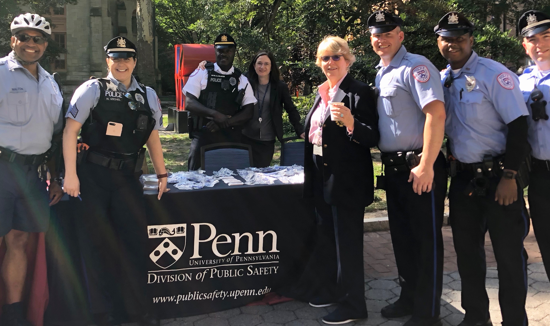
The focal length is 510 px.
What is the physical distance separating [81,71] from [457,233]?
126ft

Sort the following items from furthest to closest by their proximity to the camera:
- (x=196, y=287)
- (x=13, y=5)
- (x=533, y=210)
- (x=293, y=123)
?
(x=13, y=5) > (x=293, y=123) > (x=196, y=287) > (x=533, y=210)

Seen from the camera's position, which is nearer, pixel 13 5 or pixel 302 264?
pixel 302 264

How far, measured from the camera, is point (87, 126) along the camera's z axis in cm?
342

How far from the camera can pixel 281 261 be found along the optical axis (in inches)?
159

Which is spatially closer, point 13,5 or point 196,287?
point 196,287

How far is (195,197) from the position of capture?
3.77 m

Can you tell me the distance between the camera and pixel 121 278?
3.64 metres

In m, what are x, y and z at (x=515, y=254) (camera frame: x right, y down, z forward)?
(1.47, 0.56, 3.08)

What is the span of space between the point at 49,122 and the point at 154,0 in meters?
19.3

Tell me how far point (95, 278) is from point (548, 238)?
2959 millimetres

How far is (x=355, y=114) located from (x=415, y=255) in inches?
41.4

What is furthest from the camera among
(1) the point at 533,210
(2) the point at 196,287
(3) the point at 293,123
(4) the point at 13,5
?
(4) the point at 13,5

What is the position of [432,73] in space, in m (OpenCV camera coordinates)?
(0.97, -0.55, 3.11)

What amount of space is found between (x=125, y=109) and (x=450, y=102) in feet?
6.98

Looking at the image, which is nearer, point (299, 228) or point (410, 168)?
point (410, 168)

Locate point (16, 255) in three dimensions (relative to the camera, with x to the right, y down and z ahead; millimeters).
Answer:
(-1653, 590, 3386)

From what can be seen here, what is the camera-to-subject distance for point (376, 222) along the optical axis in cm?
599

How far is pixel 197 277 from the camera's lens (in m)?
3.86

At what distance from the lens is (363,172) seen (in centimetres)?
350

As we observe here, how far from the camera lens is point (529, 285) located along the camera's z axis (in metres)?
4.24

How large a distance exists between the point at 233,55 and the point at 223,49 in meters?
0.16

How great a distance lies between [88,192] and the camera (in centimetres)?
342
